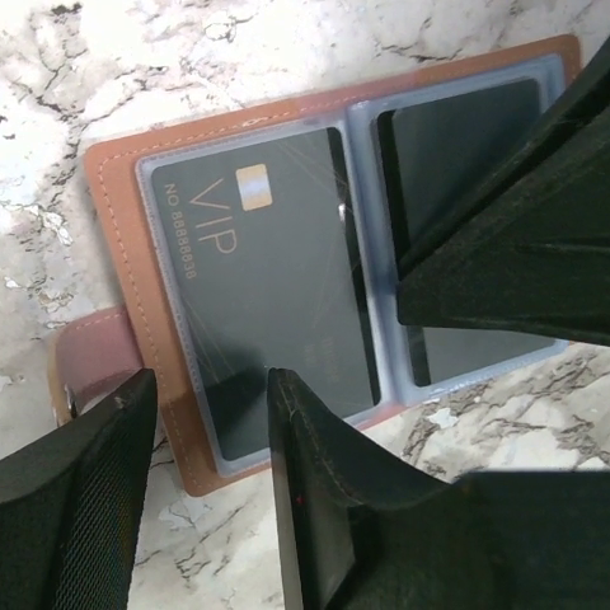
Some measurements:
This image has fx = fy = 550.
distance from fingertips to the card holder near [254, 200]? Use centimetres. I'd put it at 5.0 centimetres.
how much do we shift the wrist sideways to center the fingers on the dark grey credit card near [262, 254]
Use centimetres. About 1.4 centimetres right.
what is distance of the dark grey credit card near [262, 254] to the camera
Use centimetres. The depth is 15.4 centimetres.
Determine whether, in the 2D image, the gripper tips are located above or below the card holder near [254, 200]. In the 2D image, the gripper tips are below the card holder near [254, 200].
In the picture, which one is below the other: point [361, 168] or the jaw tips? In the picture, the jaw tips are below point [361, 168].
